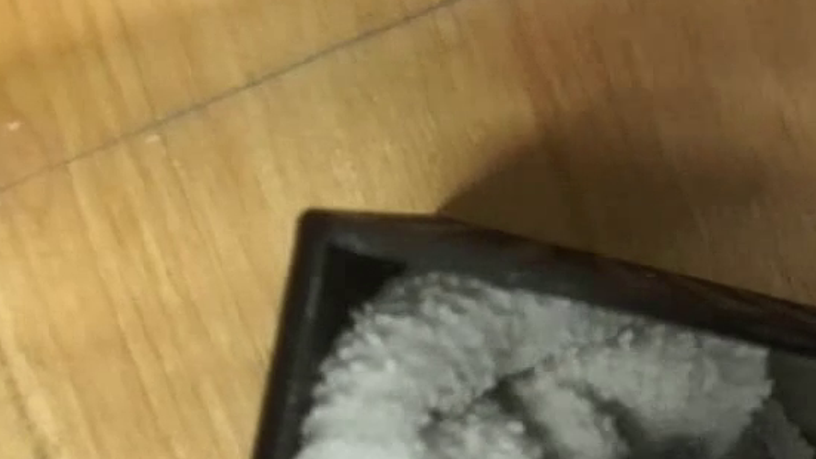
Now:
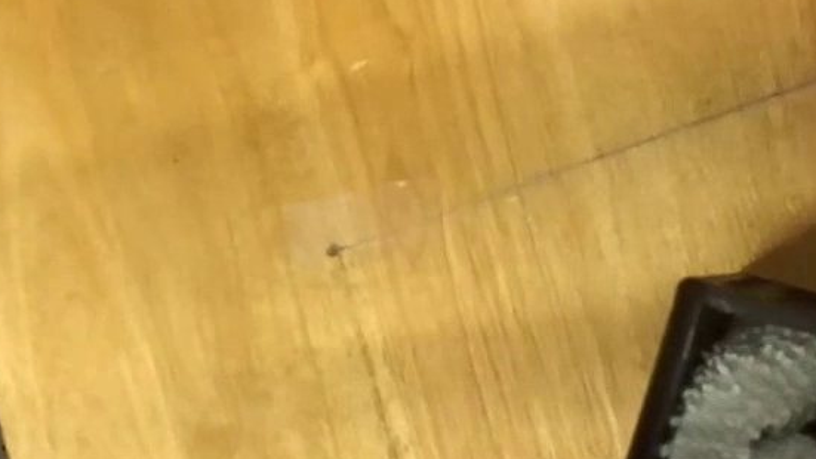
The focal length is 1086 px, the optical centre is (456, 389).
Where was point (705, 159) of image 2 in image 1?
[372, 82]
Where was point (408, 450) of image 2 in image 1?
[58, 450]
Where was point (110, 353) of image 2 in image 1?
out of view
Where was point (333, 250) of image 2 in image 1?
out of view
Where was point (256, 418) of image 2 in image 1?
out of view
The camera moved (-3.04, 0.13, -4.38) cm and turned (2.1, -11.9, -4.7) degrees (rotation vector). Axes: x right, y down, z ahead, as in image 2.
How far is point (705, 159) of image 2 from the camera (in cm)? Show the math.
Match in image 1: (372, 82)
Lens distortion: small
With the camera's turn undone = (372, 82) rotated by (-2.1, 11.9, 4.7) degrees = (622, 126)
Shift in x = 622 - 705 = -83 px
Pixels from centre = 622 - 456 = 166 px
Depth = (focal length * move right - pixels from centre * move ahead) / shift = (1086 * (-3.04) - 166 * (-4.38)) / (-83) = (-3301.44 - (-727.08)) / (-83) = -2574.36 / (-83) = 31.0 cm
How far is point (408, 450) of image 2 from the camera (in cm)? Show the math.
Match in image 1: (58, 450)
Lens distortion: small
With the camera's turn undone = (58, 450) rotated by (-2.1, 11.9, 4.7) degrees = (293, 464)
Shift in x = 293 - 408 = -115 px
Pixels from centre = 293 - 456 = -163 px
Depth = (focal length * move right - pixels from centre * move ahead) / shift = (1086 * (-3.04) - (-163) * (-4.38)) / (-115) = (-3301.44 - 713.94) / (-115) = -4015.38 / (-115) = 34.9 cm
